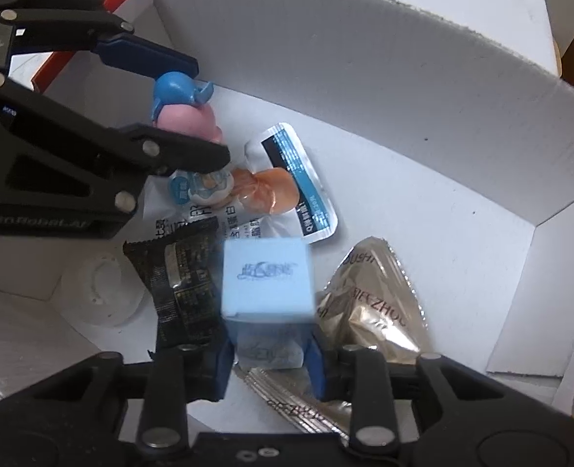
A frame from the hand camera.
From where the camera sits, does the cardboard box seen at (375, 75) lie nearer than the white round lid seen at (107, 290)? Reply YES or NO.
YES.
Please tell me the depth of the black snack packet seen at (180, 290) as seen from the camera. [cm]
18.0
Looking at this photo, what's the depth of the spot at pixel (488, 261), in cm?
18.1
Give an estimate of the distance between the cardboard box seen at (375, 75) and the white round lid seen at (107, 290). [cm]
20.3
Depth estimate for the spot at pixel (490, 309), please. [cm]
17.6
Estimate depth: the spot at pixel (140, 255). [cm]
19.0
